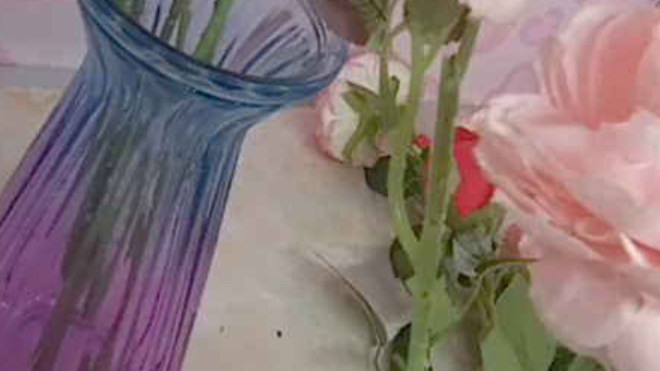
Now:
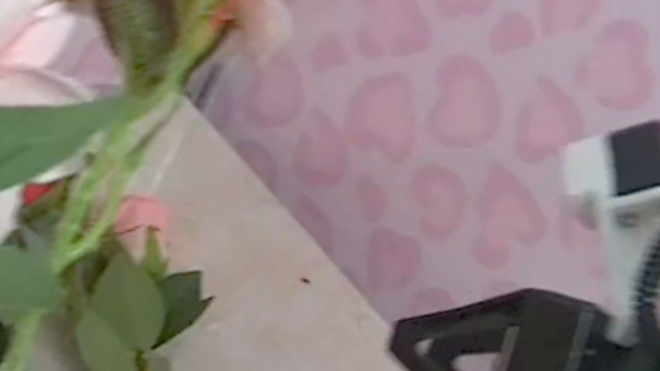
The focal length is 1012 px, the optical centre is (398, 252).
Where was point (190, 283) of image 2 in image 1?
hidden
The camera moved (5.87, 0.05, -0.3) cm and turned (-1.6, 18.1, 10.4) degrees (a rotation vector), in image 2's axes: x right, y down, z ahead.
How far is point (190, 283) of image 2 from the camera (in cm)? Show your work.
In image 1: hidden, so can't triangulate
Estimated depth ≈ 67.0 cm
